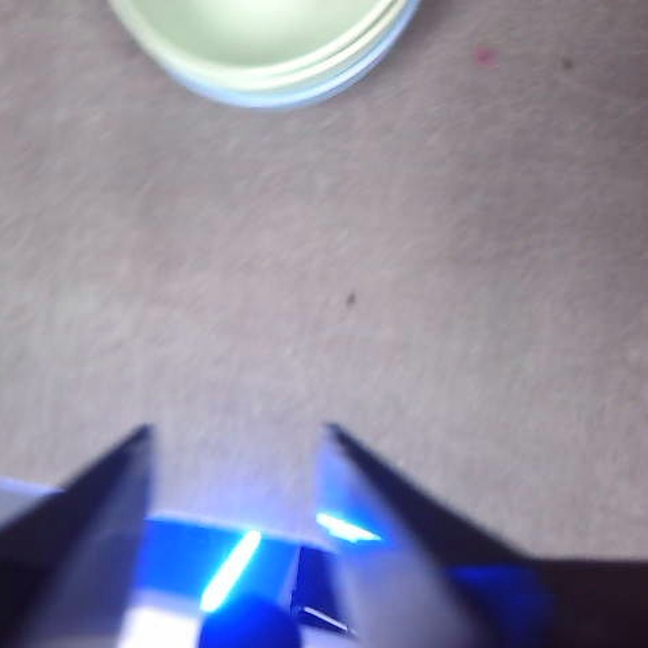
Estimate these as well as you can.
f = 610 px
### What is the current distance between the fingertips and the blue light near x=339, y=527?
roughly 1.5 inches

